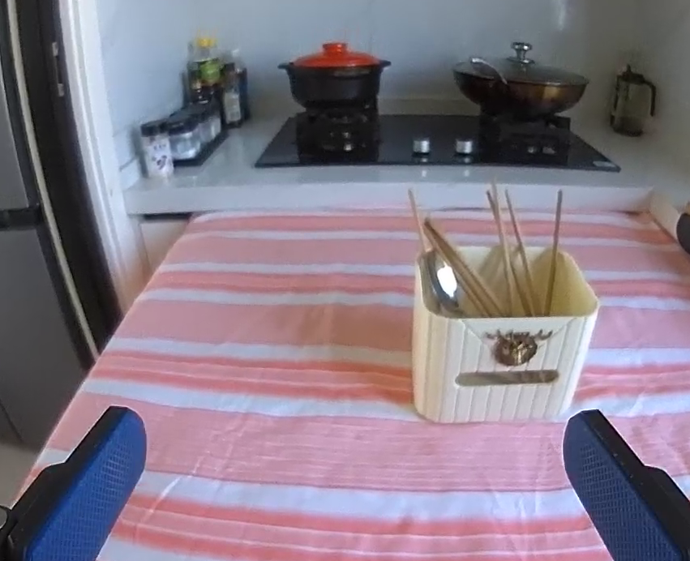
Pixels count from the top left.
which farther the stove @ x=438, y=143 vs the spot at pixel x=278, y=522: stove @ x=438, y=143
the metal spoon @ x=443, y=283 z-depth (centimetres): 47.7
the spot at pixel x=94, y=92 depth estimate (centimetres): 75.0
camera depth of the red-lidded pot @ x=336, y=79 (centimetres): 98.9
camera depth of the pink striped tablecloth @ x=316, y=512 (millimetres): 375
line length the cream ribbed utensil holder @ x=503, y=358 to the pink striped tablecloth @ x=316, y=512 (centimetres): 20.2
